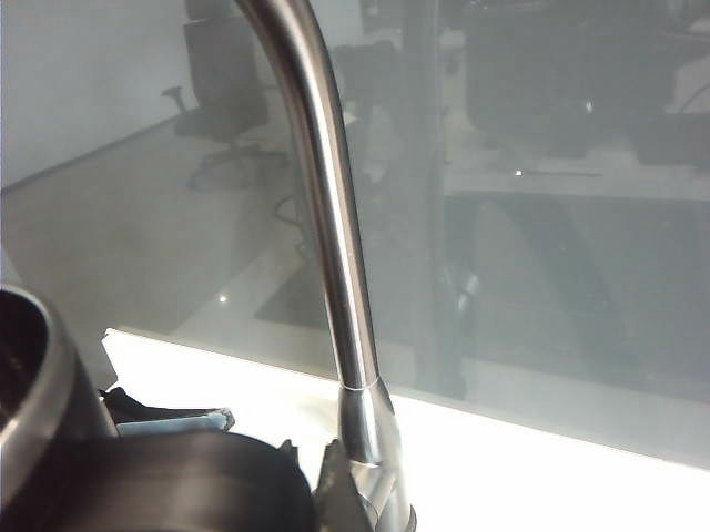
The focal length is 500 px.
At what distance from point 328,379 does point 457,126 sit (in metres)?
0.240

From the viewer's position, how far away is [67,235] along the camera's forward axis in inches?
18.54

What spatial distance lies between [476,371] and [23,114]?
0.413m

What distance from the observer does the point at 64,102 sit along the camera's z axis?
388 mm

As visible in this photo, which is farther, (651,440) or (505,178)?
(651,440)

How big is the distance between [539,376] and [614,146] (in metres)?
0.159

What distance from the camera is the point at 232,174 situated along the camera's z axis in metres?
0.357

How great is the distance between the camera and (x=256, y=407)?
0.435 metres

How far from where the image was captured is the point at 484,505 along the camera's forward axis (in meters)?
0.367

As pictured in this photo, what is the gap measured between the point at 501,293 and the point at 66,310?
0.463m

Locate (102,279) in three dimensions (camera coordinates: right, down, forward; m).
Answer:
(-0.247, 0.015, 0.483)

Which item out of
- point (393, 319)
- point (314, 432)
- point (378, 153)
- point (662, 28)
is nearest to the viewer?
point (662, 28)

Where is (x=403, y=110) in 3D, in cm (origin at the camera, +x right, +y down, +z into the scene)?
(2.3, -8.6, 28.2)

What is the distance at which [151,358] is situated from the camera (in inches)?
18.99

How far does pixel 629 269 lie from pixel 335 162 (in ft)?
0.571

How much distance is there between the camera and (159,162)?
37.8 centimetres

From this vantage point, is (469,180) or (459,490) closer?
(469,180)

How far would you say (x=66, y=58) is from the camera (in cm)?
36.7

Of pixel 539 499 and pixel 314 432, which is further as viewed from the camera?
pixel 314 432

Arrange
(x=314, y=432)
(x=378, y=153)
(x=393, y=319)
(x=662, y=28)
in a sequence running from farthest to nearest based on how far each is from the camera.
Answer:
(x=314, y=432) → (x=393, y=319) → (x=378, y=153) → (x=662, y=28)

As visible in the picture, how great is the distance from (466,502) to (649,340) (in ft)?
0.575

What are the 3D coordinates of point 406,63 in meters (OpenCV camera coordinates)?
(0.024, -0.106, 0.268)

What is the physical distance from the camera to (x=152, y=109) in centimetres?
35.6
